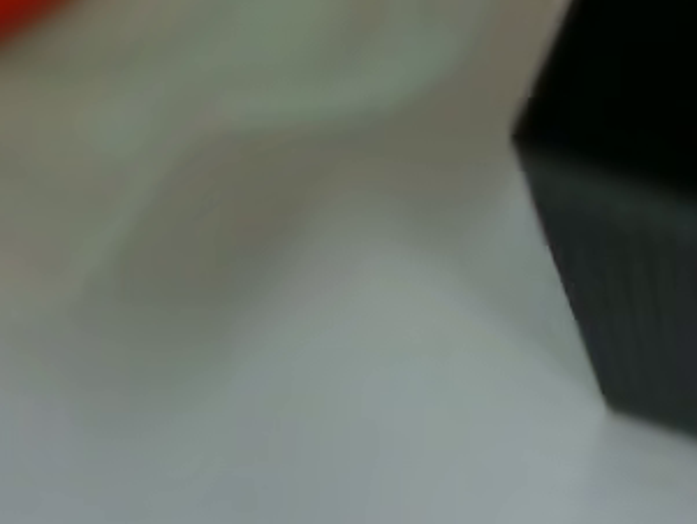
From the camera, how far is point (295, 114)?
0.877 feet

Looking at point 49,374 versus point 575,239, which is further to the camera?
point 49,374

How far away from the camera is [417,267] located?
9.93 inches

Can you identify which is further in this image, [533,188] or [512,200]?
[512,200]

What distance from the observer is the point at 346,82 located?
26.7 centimetres

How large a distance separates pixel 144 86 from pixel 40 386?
6.1cm

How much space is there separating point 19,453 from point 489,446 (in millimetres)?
89

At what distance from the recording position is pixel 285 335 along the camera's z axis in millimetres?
256

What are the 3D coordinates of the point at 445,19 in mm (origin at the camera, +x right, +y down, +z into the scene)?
(18, -45, 264)

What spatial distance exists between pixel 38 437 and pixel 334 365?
5.8 centimetres

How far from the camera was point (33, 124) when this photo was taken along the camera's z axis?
277mm

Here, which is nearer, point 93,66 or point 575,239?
point 575,239

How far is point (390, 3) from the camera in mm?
268

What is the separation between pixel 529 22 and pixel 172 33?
68 millimetres

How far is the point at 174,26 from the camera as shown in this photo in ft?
0.90

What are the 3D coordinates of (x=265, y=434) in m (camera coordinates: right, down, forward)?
(-0.015, 0.031, 0.251)

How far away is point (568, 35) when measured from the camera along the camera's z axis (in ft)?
0.45

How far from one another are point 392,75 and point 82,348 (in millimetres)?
78

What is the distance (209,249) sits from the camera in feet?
0.87

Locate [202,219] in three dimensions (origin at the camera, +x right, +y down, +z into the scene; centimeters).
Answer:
(-2.8, -0.8, 26.7)

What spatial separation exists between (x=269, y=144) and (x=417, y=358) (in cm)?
5.2
